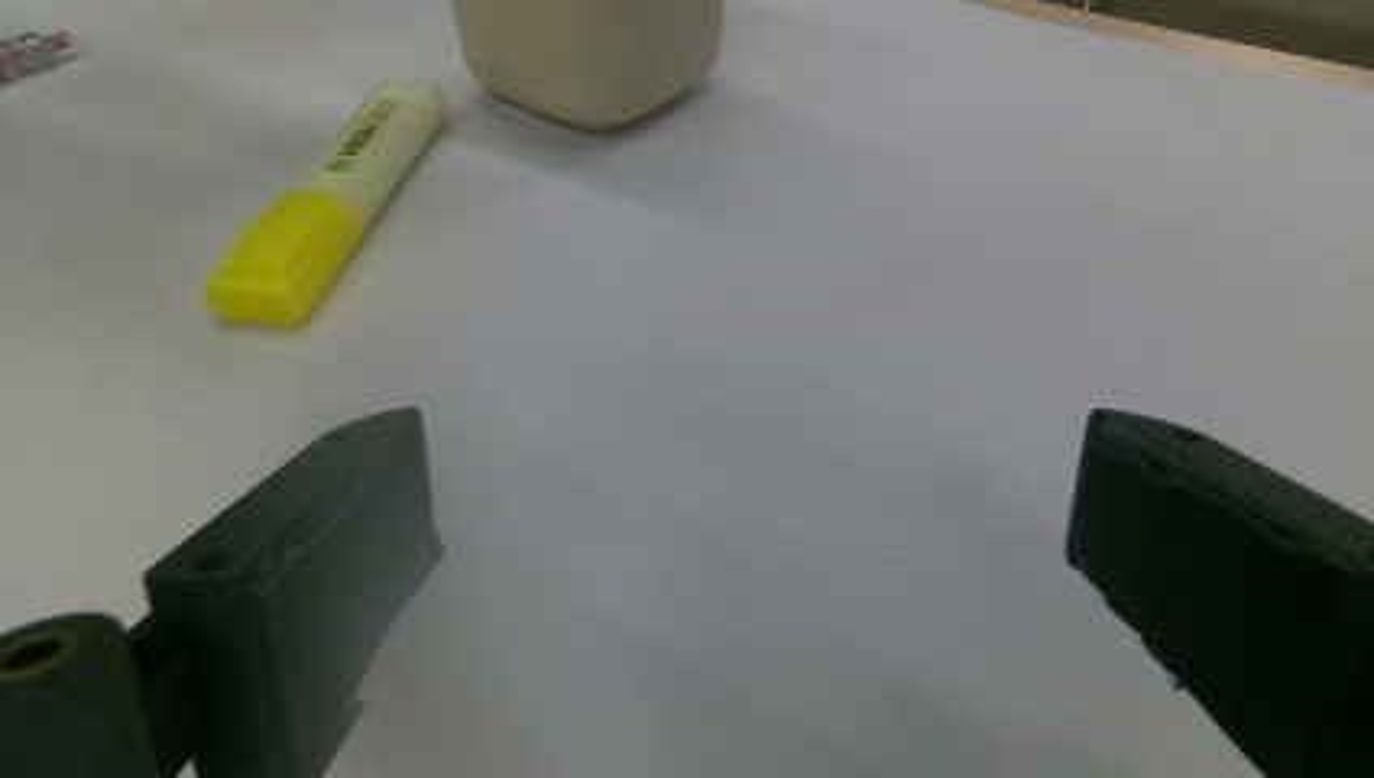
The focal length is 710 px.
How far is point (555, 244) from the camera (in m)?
0.208
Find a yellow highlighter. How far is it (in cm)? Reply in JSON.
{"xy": [270, 283], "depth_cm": 17.1}
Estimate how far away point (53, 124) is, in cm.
24.9
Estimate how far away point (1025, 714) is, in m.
0.119
